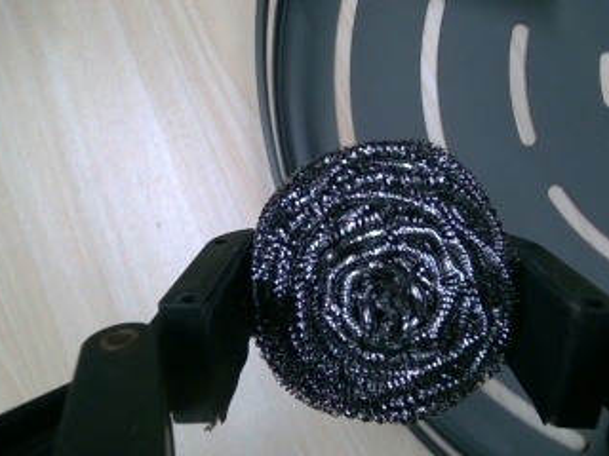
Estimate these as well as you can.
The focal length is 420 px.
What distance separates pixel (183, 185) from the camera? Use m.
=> 0.200
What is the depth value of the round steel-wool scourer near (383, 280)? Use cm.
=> 6.7
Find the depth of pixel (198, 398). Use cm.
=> 6.4
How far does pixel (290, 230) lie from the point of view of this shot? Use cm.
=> 7.3
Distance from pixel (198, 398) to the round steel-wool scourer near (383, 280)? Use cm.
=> 3.4
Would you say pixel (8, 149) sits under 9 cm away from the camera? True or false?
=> False
